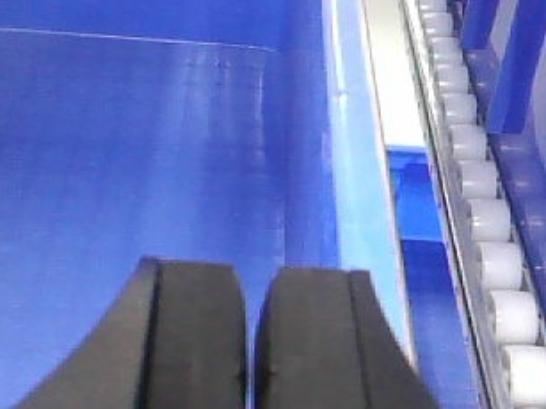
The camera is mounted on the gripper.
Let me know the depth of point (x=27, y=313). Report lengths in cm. It's roughly 41.4 centimeters from the lens.
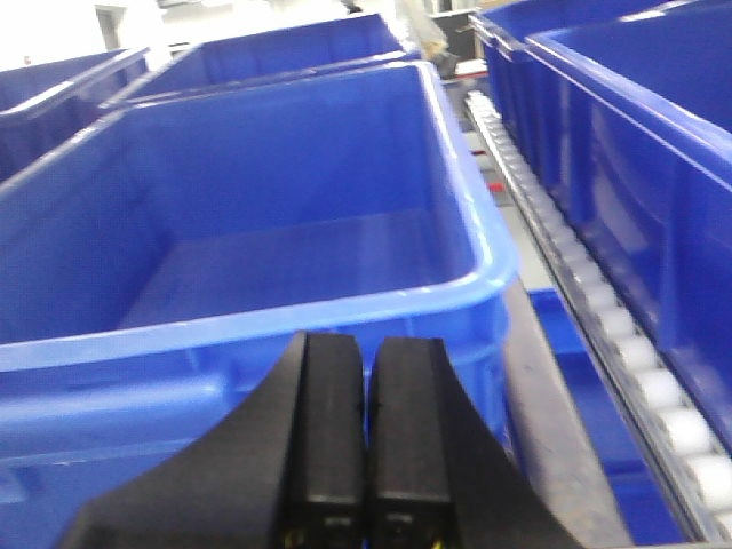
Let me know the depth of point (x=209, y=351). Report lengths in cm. It's roughly 19.7 centimeters from the lens.
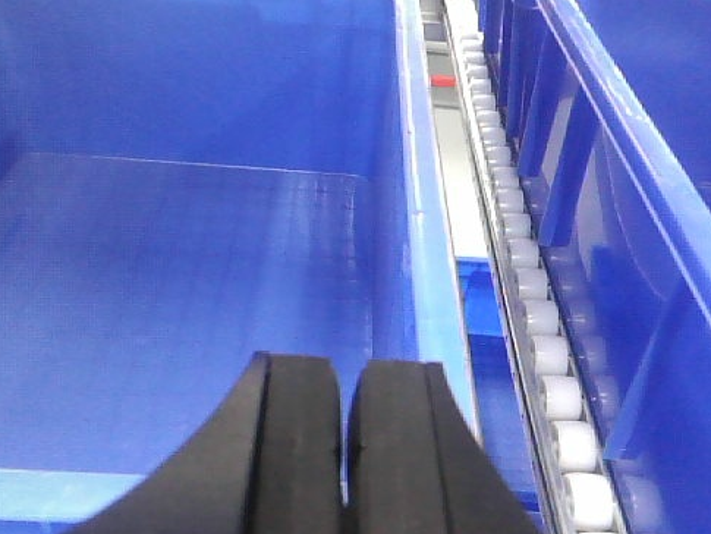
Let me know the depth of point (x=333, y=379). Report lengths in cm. It's roughly 11.7 centimeters from the lens.
